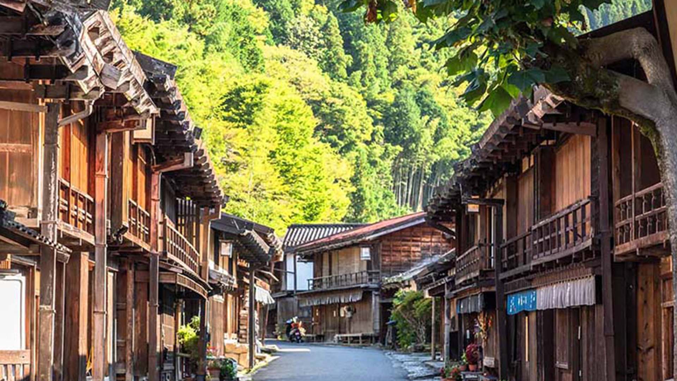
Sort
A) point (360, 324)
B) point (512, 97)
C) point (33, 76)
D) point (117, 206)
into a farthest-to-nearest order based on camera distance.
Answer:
point (360, 324) > point (117, 206) > point (33, 76) > point (512, 97)

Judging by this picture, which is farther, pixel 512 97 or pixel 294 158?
pixel 294 158

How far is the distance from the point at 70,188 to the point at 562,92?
9.43m

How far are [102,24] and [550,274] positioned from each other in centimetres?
1182

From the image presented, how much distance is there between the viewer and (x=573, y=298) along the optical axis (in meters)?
20.0

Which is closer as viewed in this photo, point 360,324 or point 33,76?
point 33,76

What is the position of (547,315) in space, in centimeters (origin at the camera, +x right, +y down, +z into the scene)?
(464, 278, 2478)

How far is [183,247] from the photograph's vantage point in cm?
3062

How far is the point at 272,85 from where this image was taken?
71875 mm

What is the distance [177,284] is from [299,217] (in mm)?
51326

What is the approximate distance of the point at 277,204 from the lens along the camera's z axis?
71.1m

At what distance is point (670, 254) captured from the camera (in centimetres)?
1560

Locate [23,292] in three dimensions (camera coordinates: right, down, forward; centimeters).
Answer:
(-462, 149, 1638)

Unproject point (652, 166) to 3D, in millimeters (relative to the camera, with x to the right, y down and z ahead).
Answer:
(4814, -365, 17141)

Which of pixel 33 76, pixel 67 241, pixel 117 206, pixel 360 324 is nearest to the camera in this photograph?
pixel 33 76

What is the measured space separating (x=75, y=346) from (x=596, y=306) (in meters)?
9.04

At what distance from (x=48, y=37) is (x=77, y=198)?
220 inches

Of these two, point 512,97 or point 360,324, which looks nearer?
point 512,97

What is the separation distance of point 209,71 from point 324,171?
43.6ft

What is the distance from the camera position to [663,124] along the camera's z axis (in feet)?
34.3

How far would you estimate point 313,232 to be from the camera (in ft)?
260

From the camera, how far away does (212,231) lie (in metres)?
41.3

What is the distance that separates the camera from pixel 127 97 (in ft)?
59.5
